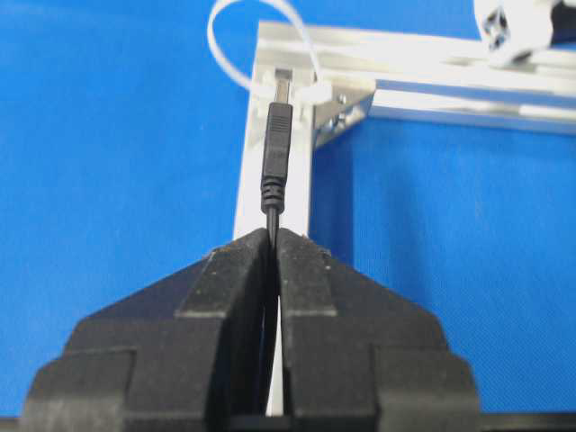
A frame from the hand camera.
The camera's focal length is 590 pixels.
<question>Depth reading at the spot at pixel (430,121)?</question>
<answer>It's roughly 28.0 cm from the lens.</answer>
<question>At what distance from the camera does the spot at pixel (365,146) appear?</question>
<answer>The spot at pixel (365,146) sits about 27.4 cm away.</answer>
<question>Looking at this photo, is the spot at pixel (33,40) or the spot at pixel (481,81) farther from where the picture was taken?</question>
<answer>The spot at pixel (33,40) sits farther back.</answer>
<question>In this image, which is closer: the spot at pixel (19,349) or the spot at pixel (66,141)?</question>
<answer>The spot at pixel (19,349) is closer to the camera.</answer>
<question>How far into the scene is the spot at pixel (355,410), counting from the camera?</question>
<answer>Maybe 6.6 cm.</answer>
